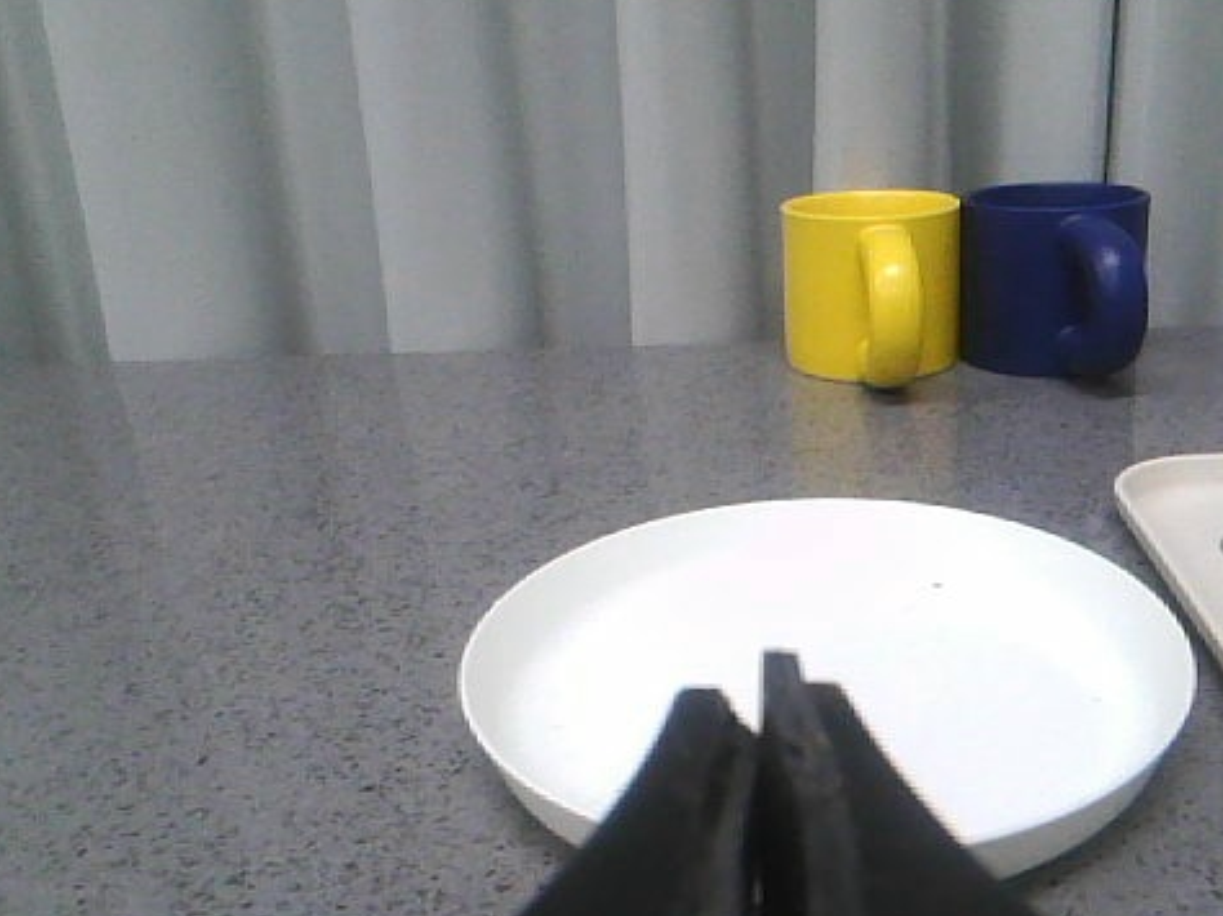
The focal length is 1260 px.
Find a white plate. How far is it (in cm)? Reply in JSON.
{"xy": [829, 656], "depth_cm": 36.3}
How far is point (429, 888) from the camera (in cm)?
27.2
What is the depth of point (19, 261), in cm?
70.2
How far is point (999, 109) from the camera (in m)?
0.663
